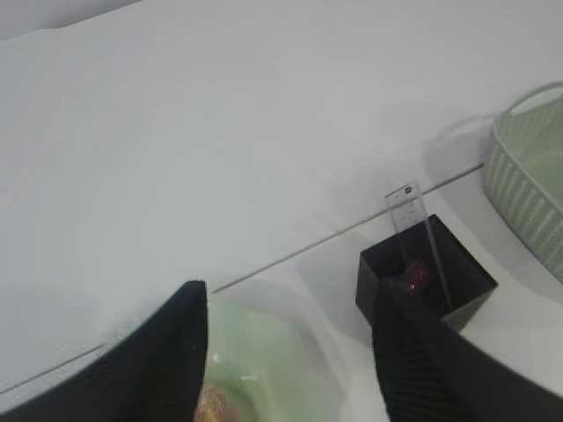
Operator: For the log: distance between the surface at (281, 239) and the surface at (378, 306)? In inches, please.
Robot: approx. 14.4 inches
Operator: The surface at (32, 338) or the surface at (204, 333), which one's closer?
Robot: the surface at (204, 333)
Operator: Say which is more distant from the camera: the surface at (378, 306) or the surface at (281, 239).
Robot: the surface at (281, 239)
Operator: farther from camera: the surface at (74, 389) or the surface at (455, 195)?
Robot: the surface at (455, 195)
